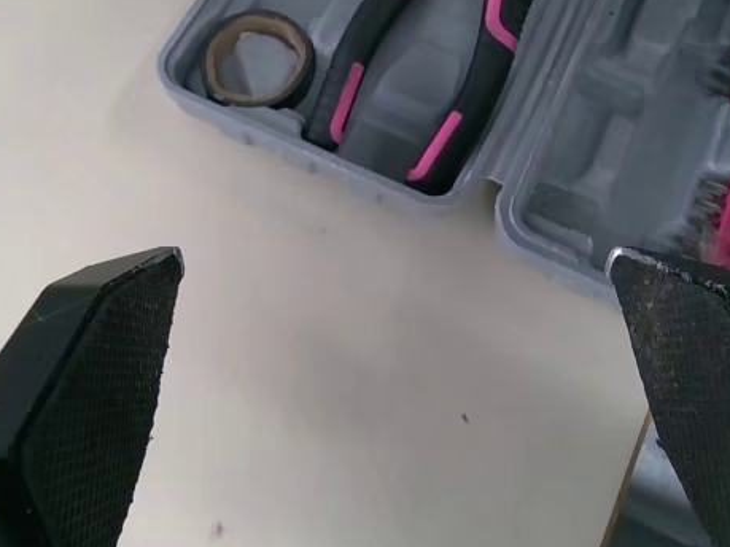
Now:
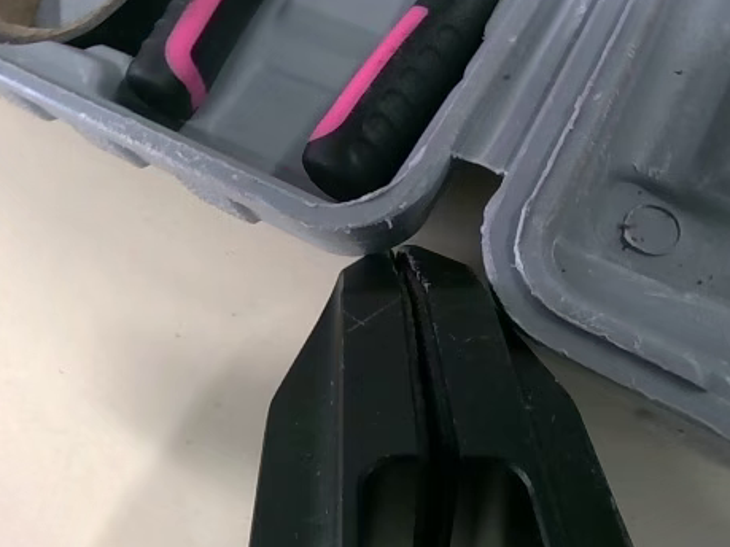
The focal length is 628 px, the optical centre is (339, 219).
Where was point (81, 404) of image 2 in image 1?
[118, 157]
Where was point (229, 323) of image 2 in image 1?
[191, 126]
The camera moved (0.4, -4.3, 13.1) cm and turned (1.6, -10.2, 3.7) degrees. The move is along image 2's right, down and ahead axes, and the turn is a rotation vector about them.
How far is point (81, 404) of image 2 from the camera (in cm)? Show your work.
In image 1: (118, 157)
Lens distortion: small
Corrected for the turn = (118, 157) rotated by (-1.6, 10.2, -3.7) degrees = (235, 187)
Shift in y = 187 - 404 = -217 px
Pixels from centre = 187 - 219 = -32 px
Depth = (focal length * move down - pixels from centre * move ahead) / shift = (628 * (-4.3) - (-32) * 13.1) / (-217) = (-2700.4 - (-419.2)) / (-217) = -2281.2 / (-217) = 10.5 cm
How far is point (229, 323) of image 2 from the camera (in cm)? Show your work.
In image 1: (191, 126)
Lens distortion: small
Corrected for the turn = (191, 126) rotated by (-1.6, 10.2, -3.7) degrees = (301, 152)
Shift in y = 152 - 323 = -171 px
Pixels from centre = 152 - 219 = -67 px
Depth = (focal length * move down - pixels from centre * move ahead) / shift = (628 * (-4.3) - (-67) * 13.1) / (-171) = (-2700.4 - (-877.7)) / (-171) = -1822.7 / (-171) = 10.7 cm
